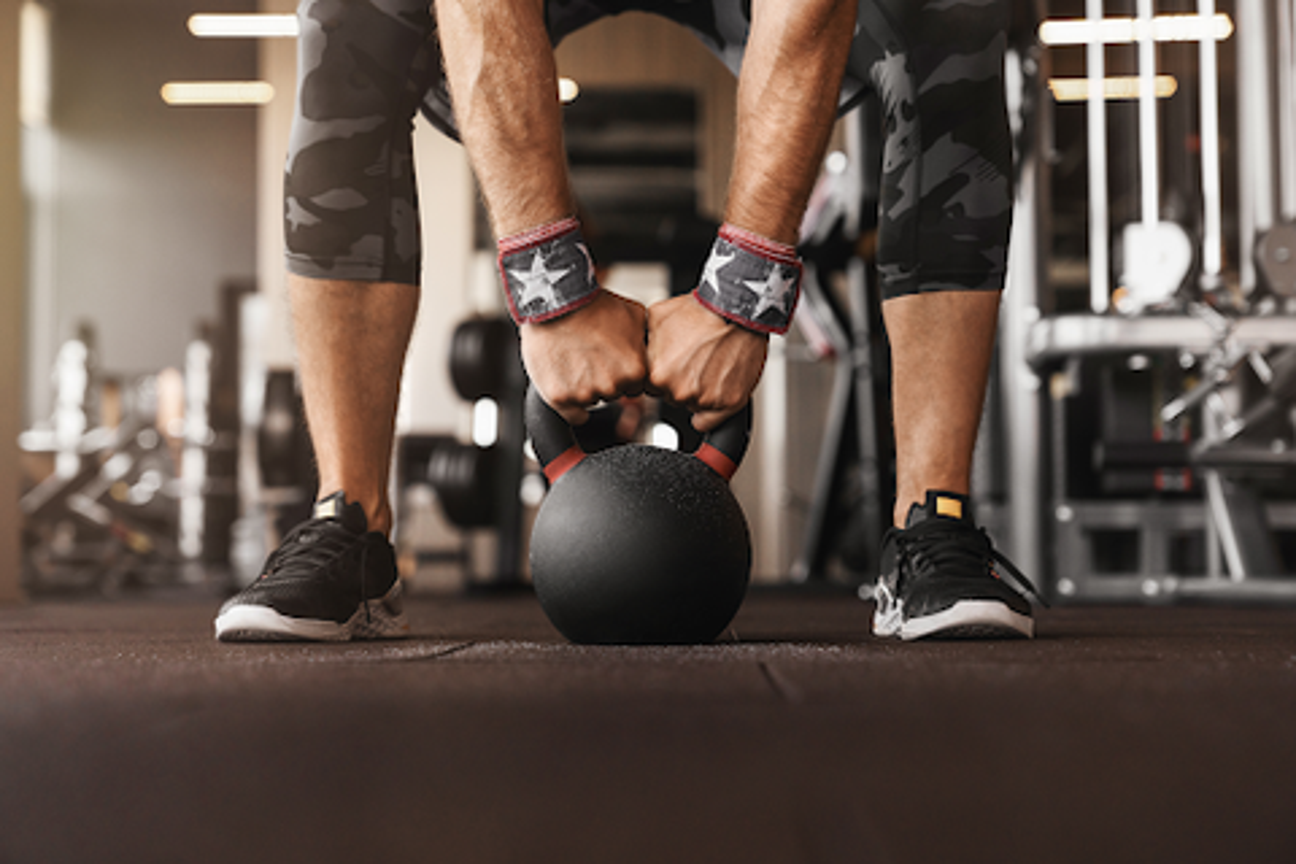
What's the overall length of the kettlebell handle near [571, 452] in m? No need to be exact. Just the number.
0.2
